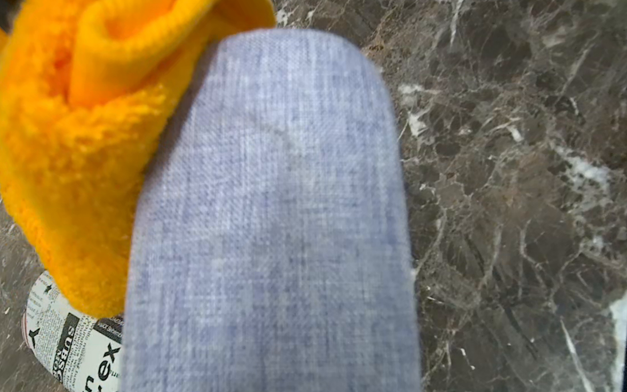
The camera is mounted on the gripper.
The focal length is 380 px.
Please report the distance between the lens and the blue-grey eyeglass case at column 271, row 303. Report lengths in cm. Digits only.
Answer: 7.0
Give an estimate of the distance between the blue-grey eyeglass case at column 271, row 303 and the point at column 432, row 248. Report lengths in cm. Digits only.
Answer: 16.0
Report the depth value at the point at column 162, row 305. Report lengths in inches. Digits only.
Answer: 2.8
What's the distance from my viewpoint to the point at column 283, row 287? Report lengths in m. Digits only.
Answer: 0.072
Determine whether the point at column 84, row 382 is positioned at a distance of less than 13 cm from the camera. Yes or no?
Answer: No.
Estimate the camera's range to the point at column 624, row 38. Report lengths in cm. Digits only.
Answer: 23.1
